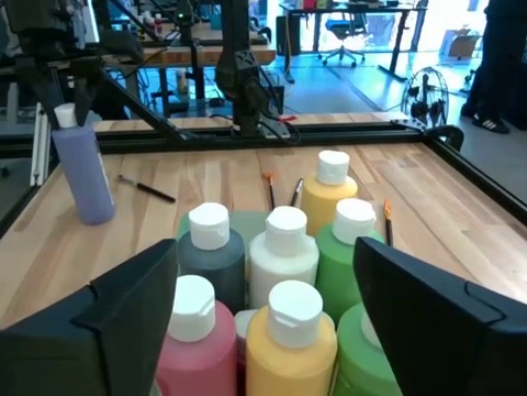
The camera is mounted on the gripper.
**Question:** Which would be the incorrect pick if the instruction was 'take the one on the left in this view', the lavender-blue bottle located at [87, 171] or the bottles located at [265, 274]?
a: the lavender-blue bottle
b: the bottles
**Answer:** b

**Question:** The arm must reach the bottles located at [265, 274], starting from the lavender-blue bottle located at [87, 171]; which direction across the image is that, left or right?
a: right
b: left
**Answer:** a

